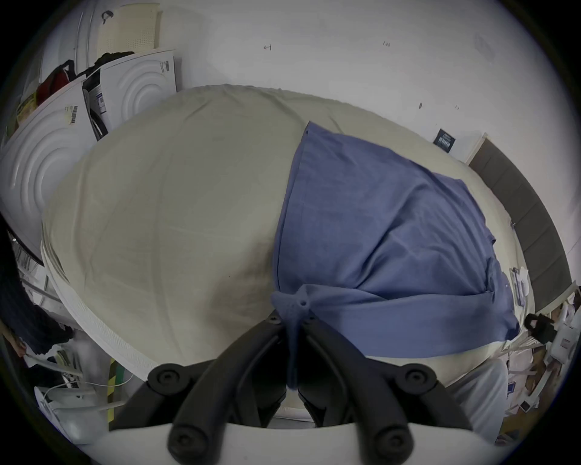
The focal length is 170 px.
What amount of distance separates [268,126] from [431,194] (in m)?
0.397

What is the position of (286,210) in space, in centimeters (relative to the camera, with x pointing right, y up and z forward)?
(-0.6, 2.9, 21.4)

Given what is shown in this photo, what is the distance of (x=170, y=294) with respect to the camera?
0.448ft

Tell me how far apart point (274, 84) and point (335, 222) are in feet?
3.480

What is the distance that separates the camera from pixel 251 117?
378 mm

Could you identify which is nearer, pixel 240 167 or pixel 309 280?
pixel 309 280

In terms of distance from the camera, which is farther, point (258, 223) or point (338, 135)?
point (338, 135)

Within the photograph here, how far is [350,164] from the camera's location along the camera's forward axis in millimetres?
295

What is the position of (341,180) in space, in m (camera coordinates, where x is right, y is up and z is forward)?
(0.082, 0.084, 0.261)

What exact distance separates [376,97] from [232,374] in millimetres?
1227

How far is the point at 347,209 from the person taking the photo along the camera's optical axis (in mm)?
227

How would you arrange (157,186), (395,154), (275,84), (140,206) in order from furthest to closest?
(275,84), (395,154), (157,186), (140,206)

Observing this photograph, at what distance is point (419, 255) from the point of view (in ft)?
0.647

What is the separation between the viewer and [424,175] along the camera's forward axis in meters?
0.320

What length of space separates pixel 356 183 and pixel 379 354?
0.243m

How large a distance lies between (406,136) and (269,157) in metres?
0.699

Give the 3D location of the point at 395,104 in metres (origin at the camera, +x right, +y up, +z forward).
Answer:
(0.645, 0.793, 0.729)

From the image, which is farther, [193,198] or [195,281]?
[193,198]

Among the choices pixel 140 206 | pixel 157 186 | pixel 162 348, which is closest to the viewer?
pixel 162 348

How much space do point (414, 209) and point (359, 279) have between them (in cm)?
18.6

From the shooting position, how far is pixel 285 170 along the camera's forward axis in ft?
0.853

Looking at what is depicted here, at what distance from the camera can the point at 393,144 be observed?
437 mm

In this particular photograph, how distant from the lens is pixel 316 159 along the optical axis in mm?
289
